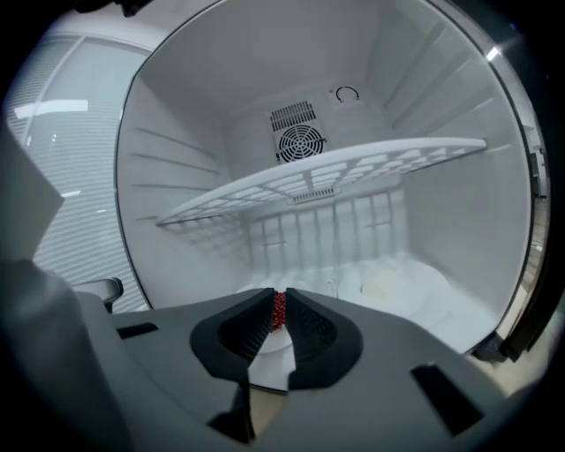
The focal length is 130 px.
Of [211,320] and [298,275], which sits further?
[298,275]

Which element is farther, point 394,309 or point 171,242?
point 171,242

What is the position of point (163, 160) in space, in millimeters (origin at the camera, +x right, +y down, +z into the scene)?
(-169, -92, 142)

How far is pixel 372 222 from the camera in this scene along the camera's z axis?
224 millimetres

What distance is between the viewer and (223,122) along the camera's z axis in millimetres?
252

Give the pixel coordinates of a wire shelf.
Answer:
[327, 176]

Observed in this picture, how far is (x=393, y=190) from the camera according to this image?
203 mm

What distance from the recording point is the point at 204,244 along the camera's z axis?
7.76 inches

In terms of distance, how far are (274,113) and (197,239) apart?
283mm

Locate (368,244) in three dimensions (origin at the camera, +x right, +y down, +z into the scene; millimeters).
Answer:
(166, 39, 231)

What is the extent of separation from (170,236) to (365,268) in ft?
1.009

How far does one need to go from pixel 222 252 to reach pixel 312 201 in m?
0.195

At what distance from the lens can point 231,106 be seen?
0.217 m

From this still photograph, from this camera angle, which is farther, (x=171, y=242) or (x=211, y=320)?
(x=171, y=242)

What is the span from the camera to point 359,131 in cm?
19.8

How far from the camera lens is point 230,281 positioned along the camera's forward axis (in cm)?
23.5

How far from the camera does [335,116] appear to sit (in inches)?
8.04

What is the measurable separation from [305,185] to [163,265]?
0.199 m
